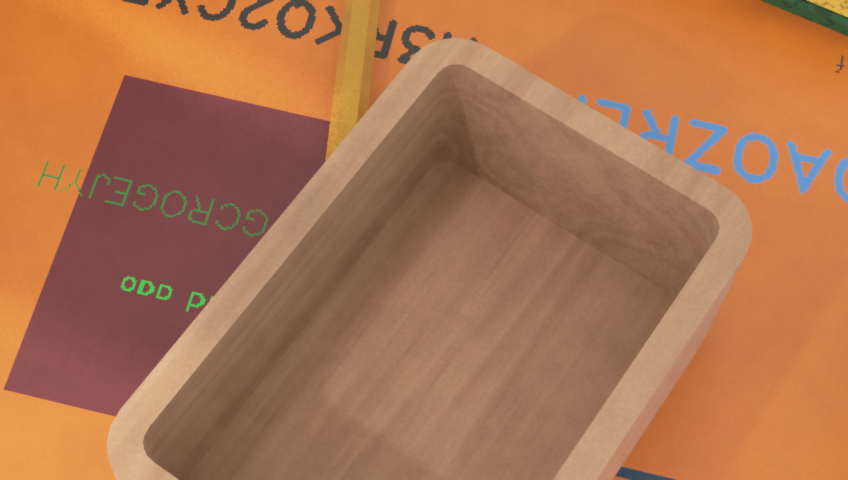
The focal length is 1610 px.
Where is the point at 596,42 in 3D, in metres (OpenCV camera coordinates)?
(0.043, -0.049, 0.402)

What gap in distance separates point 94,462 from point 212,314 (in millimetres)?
55

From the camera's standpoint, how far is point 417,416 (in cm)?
35.2

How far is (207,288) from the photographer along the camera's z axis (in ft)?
1.205

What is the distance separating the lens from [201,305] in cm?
36.5

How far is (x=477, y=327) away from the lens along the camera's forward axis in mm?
362

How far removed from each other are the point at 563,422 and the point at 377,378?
0.138 feet

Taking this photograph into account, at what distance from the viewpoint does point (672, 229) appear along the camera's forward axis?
1.131 ft

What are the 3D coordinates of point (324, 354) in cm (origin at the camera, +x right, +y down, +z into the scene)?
(-2.2, 2.5, 35.8)

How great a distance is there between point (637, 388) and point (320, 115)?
0.118 meters

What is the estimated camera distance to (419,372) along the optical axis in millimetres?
357

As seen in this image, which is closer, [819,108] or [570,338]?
[570,338]

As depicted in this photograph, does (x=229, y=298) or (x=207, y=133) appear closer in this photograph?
(x=229, y=298)

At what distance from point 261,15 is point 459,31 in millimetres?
49

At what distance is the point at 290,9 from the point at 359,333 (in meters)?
0.091

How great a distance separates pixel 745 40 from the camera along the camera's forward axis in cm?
40.4

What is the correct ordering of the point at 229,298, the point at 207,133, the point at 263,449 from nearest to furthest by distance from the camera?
the point at 229,298
the point at 263,449
the point at 207,133

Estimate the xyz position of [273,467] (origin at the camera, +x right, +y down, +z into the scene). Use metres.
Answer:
(-0.032, 0.049, 0.346)

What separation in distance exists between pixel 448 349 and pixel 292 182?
5.7 cm

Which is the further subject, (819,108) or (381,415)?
(819,108)

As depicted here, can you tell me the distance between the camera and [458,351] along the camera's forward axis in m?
0.359

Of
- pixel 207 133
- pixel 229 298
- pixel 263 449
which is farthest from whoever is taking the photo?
pixel 207 133

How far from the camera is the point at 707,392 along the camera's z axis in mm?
360
